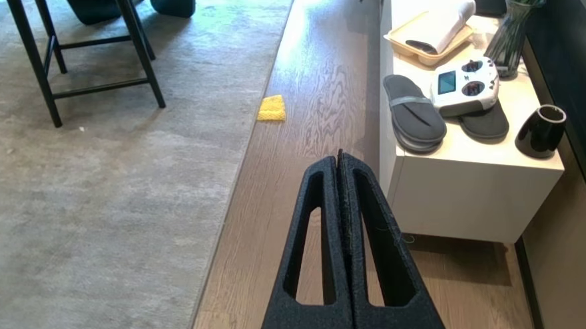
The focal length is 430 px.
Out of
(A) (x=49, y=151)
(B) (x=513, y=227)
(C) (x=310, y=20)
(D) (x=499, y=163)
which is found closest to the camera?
(D) (x=499, y=163)

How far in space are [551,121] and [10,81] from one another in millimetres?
2060

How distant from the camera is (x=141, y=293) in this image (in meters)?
1.18

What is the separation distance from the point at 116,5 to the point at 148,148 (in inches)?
40.36

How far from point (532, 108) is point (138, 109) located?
1.41 meters

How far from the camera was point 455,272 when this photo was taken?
1226 millimetres

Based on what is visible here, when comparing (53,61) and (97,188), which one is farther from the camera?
(53,61)

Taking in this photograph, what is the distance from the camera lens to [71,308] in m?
1.15

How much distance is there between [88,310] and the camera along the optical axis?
114.0cm

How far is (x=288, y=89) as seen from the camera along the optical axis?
1847mm

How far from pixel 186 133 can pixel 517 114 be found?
1129 millimetres

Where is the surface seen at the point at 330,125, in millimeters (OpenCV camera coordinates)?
(143, -151, 1685)

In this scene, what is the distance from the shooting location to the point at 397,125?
1.02 meters

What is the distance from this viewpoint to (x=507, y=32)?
1.17 m

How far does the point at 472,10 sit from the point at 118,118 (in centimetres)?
134.3

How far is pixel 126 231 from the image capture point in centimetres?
132.4

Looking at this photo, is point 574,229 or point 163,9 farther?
point 163,9

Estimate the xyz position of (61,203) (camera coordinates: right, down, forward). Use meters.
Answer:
(-0.761, 0.129, 1.404)

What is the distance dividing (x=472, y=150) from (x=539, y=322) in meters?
0.52

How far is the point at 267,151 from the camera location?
158.0cm

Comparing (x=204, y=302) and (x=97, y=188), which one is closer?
(x=204, y=302)

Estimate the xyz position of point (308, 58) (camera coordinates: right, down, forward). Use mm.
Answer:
(69, -492, 2016)

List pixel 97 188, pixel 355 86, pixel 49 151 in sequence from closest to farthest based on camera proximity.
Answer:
pixel 97 188 < pixel 49 151 < pixel 355 86
